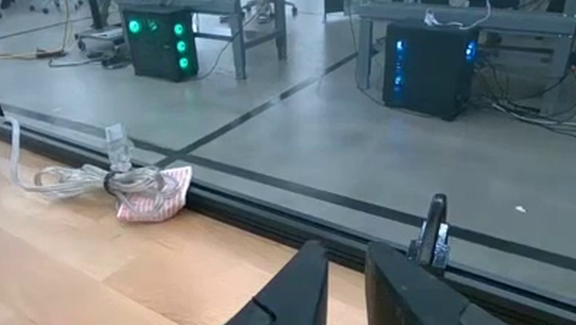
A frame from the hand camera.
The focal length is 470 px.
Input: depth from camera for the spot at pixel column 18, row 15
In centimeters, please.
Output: That's 465.7 centimeters.
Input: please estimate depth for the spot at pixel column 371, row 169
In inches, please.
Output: That's 77.8 inches.
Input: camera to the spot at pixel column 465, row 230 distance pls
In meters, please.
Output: Close to 1.570 meters.
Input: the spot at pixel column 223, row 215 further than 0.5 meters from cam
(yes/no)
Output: no
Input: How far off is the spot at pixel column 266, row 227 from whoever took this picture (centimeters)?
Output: About 37.3 centimeters from the camera.
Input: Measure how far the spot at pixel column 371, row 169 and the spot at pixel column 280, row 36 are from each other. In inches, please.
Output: About 76.0 inches.
